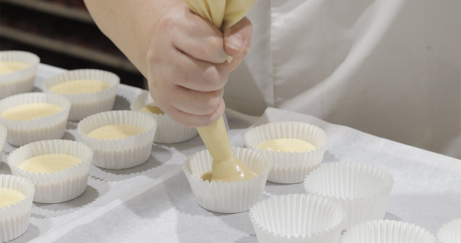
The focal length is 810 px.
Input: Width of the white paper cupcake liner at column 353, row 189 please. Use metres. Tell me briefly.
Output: Just about 0.068 meters.
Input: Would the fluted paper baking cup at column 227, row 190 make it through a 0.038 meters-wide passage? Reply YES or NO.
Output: NO
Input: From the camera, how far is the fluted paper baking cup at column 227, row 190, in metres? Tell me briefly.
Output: Looks like 0.634 meters.
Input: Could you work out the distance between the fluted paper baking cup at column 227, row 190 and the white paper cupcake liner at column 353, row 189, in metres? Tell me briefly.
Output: Somewhere around 0.104 meters.
